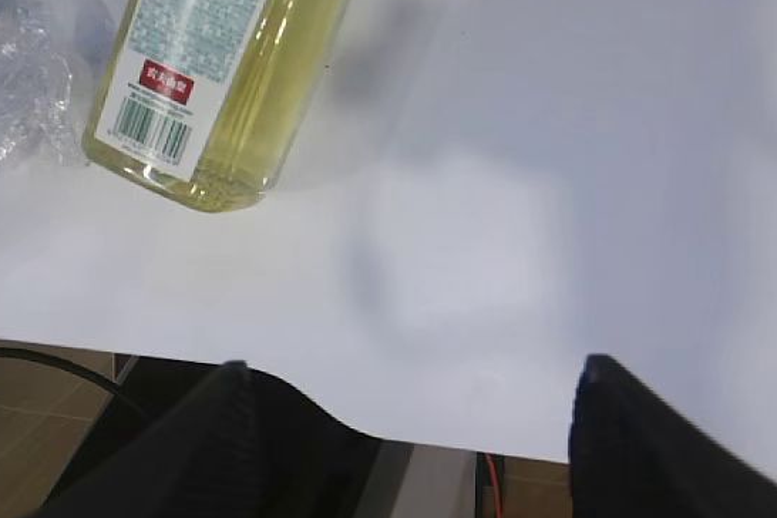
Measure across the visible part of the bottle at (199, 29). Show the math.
Physical size: about 7.0 cm
Edges: (130, 3), (318, 74)
Apparent size = sqrt((318 - 130)^2 + (74 - 3)^2) = 201 px
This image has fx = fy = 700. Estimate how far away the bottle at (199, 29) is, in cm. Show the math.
Distance = focal length * physical size / apparent size = 700 * 7.0 / 201 = 24.4 cm
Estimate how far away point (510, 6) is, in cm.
27.4
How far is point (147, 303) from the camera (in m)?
0.314
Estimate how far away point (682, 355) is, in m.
0.283
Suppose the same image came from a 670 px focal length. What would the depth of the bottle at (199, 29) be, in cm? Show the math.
Distance = focal length * physical size / apparent size = 670 * 7.0 / 201 = 23.3 cm
